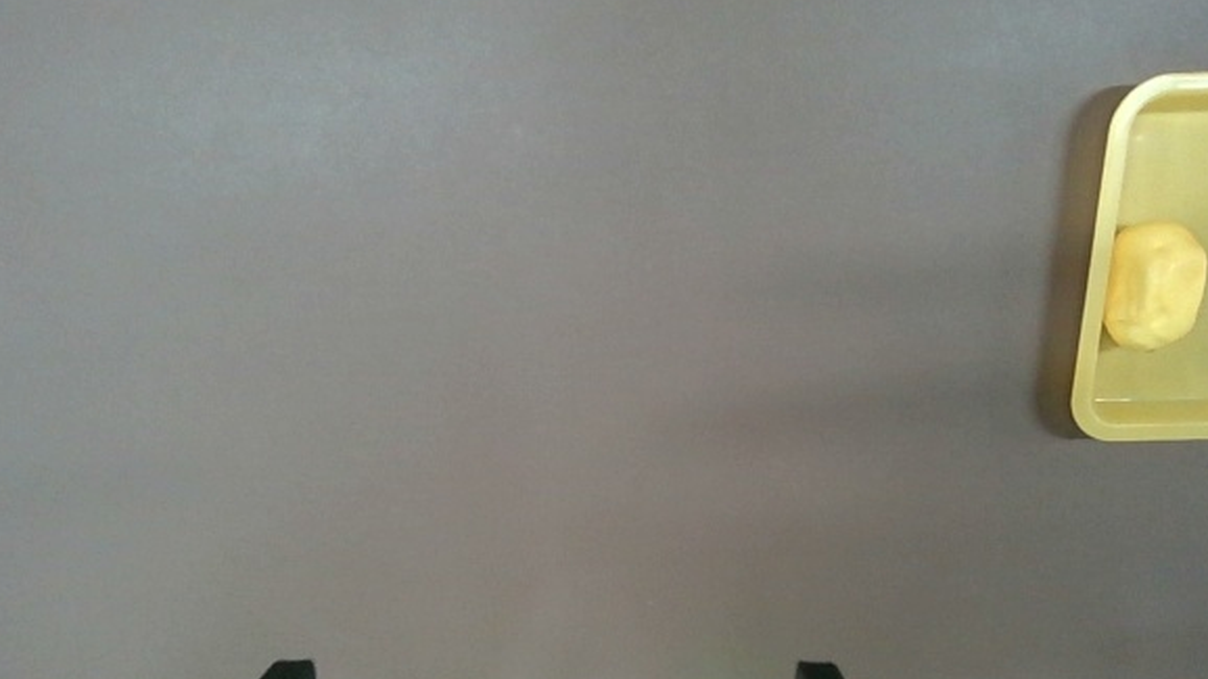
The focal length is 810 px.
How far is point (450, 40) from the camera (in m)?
0.57
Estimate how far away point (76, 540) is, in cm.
69.0
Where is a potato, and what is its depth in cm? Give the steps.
Position in the image: (1156, 285)
Edge pixels: (1146, 350), (1165, 222)
Size in pixels = sqrt((1165 - 1146)^2 + (350 - 222)^2) = 129 px
Real size ≈ 9.1 cm
Depth = focal length * real size / size in pixels = 810 * 9.1 / 129 = 57.1 cm
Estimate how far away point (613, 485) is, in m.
0.66
